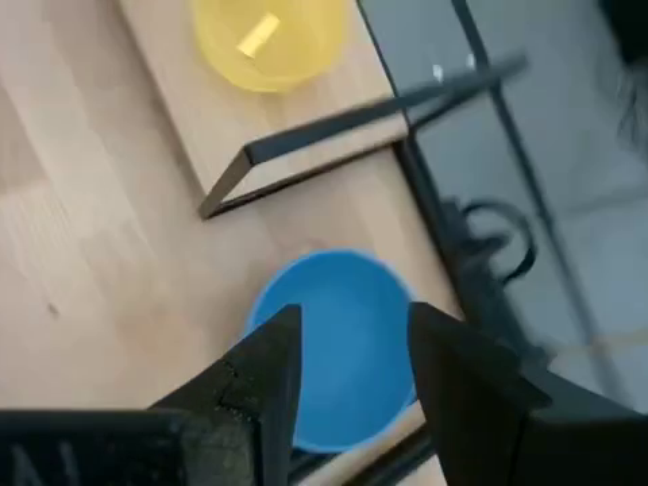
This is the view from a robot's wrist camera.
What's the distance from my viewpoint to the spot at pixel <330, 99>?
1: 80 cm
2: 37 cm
2
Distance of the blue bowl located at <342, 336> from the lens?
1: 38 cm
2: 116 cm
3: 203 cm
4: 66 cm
1
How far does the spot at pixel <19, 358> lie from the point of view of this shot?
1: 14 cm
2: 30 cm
2
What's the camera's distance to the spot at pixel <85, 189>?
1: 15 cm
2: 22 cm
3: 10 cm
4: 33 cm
4
